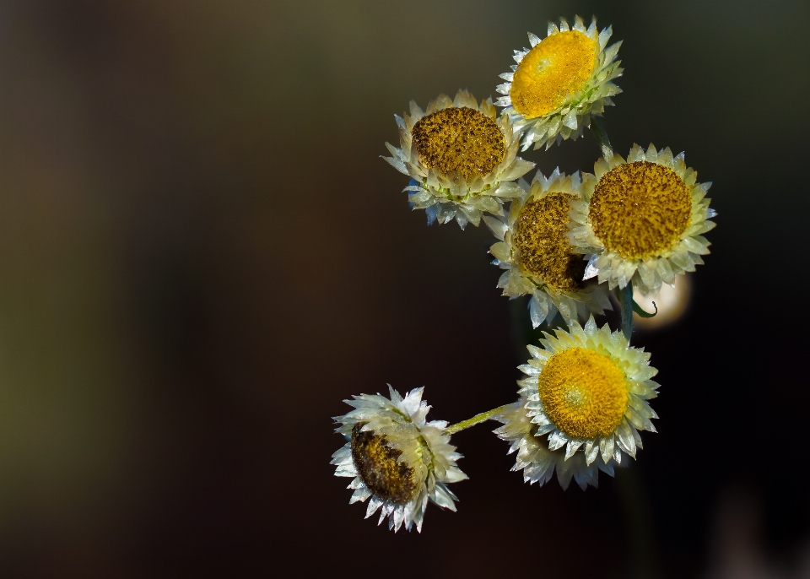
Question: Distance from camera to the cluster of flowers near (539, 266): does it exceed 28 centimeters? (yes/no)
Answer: No.

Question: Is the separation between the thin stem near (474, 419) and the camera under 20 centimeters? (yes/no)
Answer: Yes.

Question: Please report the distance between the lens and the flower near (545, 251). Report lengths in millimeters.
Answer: 119 millimeters.

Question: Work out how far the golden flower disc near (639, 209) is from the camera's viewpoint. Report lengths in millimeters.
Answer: 109 millimeters.

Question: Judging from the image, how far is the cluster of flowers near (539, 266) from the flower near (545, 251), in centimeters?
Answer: 0.2 centimeters.

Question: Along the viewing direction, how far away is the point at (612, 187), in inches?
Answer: 4.4 inches.

